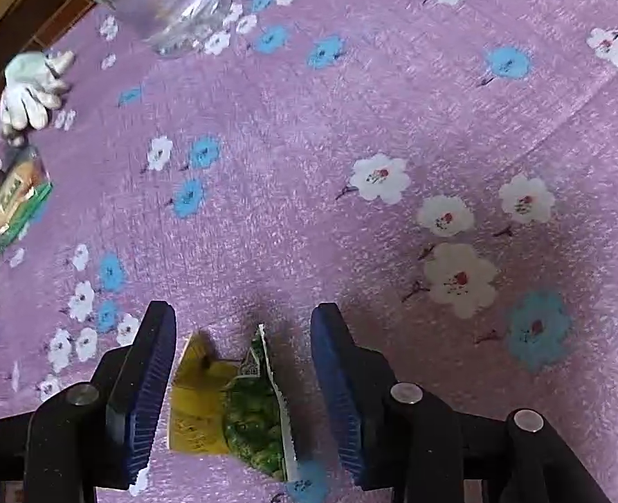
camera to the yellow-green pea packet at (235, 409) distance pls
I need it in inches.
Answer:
5.2
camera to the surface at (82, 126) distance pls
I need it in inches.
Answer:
12.7
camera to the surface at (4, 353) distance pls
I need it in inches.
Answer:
9.9
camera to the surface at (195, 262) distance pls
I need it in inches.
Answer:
7.8
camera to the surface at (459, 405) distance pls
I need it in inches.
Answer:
4.7
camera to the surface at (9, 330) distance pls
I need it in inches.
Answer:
10.3
